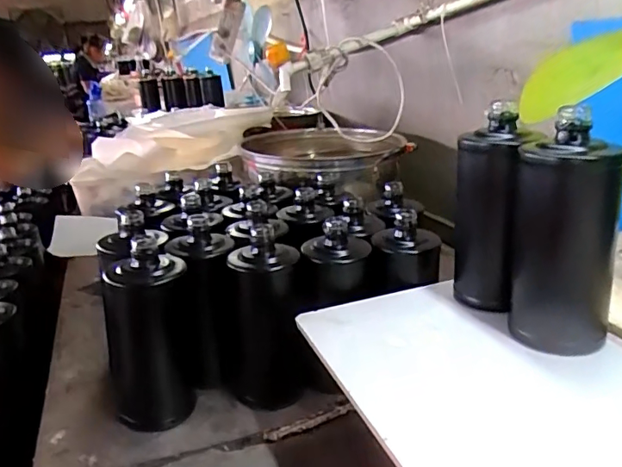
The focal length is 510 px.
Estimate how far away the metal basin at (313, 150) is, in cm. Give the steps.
Edges: (241, 150), (407, 144)
Actual size ≈ 32.5 cm
Size in pixels = √((407 − 241)² + (150 − 144)²) = 166 px
Distance = focal length × actual size / size in pixels = 510 × 32.5 / 166 = 99.8 cm
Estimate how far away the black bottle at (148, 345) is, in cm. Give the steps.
Edges: (141, 235), (155, 432)
Actual size ≈ 20.8 cm
Size in pixels = √((155 − 141)² + (432 − 235)²) = 197 px
Distance = focal length × actual size / size in pixels = 510 × 20.8 / 197 = 53.8 cm
